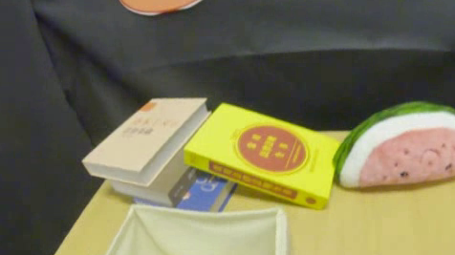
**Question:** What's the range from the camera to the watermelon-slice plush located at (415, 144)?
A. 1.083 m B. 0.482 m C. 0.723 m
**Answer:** B.

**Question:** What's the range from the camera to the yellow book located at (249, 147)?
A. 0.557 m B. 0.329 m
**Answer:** A.

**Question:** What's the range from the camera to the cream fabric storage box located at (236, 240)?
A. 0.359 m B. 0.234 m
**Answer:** A.

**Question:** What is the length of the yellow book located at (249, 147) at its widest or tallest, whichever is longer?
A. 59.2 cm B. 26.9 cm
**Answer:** B.

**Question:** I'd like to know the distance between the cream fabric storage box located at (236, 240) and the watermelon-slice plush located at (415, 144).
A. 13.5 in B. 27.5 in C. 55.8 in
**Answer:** A.

